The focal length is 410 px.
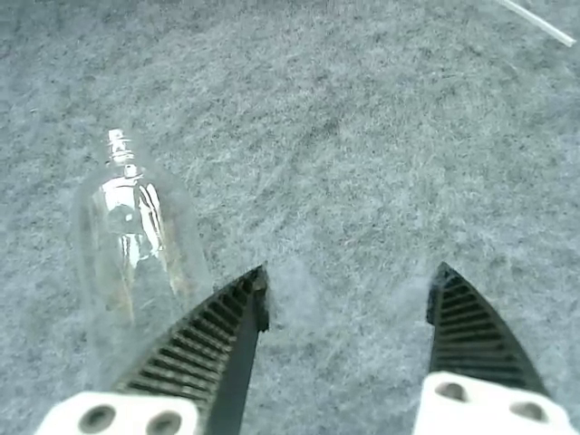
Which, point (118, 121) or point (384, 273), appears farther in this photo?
point (118, 121)

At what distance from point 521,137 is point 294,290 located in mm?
115

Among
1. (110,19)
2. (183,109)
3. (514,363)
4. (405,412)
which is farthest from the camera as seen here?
(110,19)

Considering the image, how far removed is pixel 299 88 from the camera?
0.19 m

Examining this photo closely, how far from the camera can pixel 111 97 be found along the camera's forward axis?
7.80 inches

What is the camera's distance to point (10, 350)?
15.9 centimetres

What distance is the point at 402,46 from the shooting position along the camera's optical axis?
195mm

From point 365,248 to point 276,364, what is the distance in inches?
2.17

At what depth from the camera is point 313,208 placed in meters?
0.17

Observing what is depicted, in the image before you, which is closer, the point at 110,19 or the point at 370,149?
the point at 370,149

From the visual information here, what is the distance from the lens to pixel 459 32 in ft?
0.64

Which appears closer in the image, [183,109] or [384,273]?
[384,273]

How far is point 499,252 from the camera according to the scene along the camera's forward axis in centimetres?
15.7

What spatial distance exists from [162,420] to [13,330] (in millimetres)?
124

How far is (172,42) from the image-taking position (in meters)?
0.21

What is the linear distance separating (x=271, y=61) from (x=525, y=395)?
0.17 metres

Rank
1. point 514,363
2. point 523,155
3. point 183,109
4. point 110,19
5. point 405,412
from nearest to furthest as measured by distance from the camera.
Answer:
point 514,363
point 405,412
point 523,155
point 183,109
point 110,19

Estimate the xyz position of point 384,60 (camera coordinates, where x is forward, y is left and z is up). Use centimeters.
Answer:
(19.3, -4.4, 7.4)

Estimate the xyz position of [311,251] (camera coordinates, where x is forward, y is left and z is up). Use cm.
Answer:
(16.3, -0.8, -1.3)

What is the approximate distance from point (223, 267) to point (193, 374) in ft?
0.26

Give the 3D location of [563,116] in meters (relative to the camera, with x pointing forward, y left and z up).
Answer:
(0.175, -0.116, 0.043)

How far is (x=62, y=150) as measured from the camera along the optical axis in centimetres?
18.9

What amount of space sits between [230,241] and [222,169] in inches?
1.33
